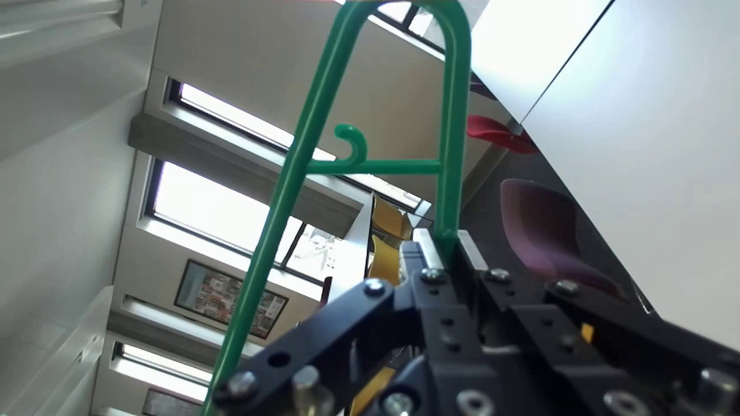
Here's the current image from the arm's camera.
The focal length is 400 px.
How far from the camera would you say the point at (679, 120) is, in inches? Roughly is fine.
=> 32
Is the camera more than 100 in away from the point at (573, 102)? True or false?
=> False
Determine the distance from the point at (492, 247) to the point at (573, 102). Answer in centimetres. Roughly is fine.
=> 169
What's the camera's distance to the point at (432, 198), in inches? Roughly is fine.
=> 149
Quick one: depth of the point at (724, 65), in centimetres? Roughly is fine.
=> 78
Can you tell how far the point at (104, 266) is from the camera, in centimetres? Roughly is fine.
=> 411
